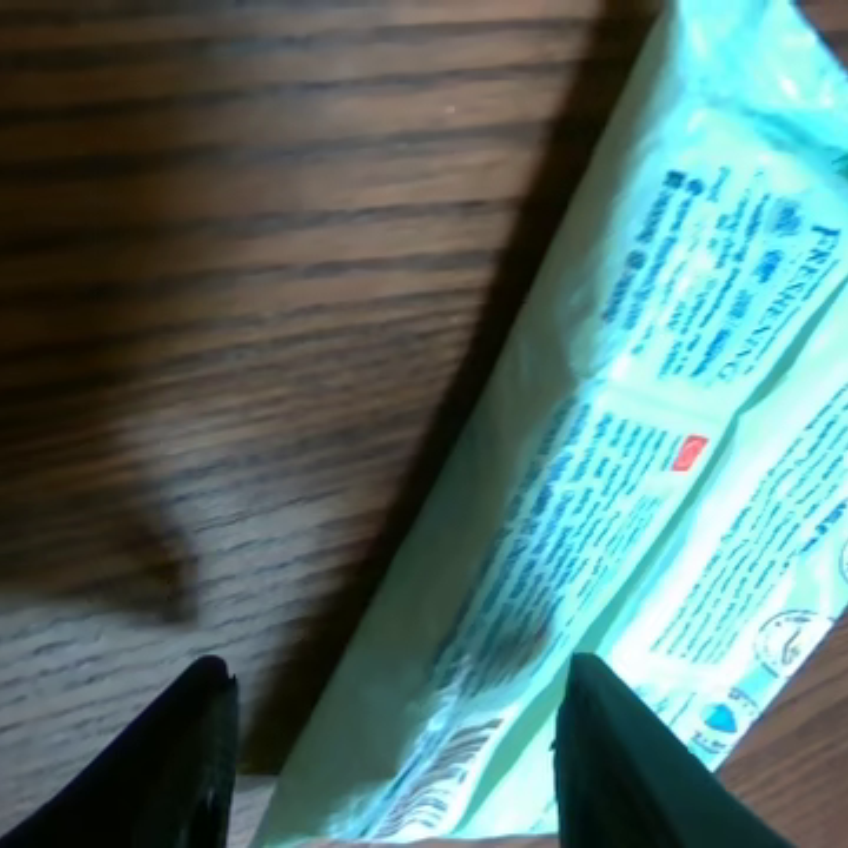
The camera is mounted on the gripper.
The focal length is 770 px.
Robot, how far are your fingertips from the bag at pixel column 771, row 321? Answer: 6.4 cm
